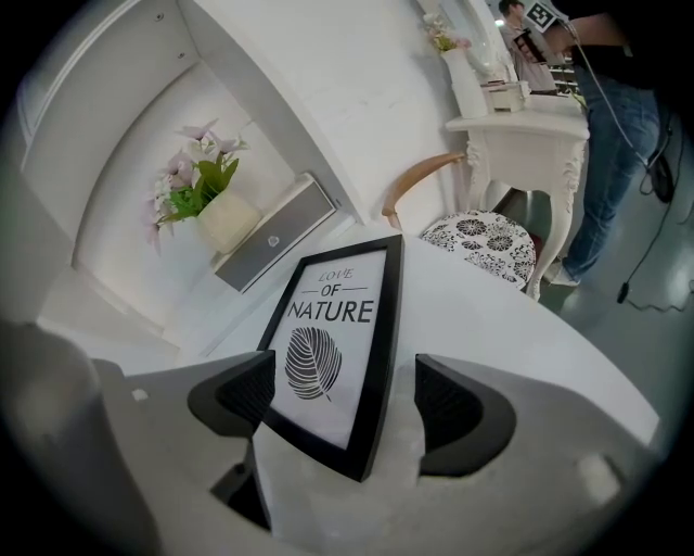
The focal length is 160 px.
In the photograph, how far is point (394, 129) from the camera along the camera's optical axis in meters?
0.394

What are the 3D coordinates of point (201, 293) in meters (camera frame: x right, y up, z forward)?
(-0.405, -0.055, 0.374)

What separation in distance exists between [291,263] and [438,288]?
211 mm

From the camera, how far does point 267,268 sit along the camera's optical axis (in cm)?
28.1

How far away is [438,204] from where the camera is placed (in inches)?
23.82

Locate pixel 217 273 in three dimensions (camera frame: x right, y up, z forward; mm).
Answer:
(-223, 2, 245)

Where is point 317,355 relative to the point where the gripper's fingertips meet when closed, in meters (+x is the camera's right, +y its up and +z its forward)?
(-0.020, -0.025, 0.041)

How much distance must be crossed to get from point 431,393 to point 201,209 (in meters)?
0.325

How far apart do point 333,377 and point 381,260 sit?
125mm

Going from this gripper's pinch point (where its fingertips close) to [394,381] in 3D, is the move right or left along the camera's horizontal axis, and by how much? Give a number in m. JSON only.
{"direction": "right", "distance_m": 0.043}

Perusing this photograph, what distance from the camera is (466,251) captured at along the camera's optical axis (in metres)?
0.456

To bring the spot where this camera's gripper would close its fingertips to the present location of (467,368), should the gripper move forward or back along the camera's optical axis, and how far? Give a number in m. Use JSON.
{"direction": "back", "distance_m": 0.050}

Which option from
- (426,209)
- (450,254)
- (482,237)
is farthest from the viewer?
(426,209)

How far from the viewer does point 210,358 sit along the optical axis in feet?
0.795

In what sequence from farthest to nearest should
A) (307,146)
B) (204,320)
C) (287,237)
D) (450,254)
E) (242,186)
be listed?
(204,320) → (242,186) → (287,237) → (307,146) → (450,254)

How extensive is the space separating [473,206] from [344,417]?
824 mm

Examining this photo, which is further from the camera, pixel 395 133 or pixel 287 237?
pixel 395 133

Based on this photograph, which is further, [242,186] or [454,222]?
[454,222]

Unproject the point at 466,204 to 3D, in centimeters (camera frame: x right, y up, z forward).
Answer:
(53.3, 30.4, 58.9)

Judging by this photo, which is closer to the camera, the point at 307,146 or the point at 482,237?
the point at 307,146

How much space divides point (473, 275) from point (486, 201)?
718 mm

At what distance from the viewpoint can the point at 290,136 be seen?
0.193 metres

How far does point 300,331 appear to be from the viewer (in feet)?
0.567

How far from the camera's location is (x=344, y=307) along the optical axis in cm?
16.4

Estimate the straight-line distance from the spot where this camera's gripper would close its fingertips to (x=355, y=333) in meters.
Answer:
0.040

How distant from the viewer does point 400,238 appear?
0.174 metres

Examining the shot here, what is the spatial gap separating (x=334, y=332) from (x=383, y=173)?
494 mm
